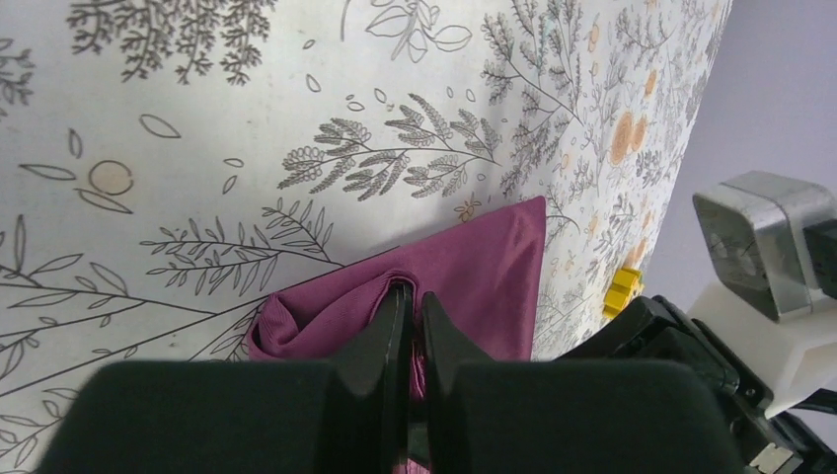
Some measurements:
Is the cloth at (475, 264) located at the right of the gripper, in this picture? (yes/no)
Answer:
yes
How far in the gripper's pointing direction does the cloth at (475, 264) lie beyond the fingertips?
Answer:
around 34 mm
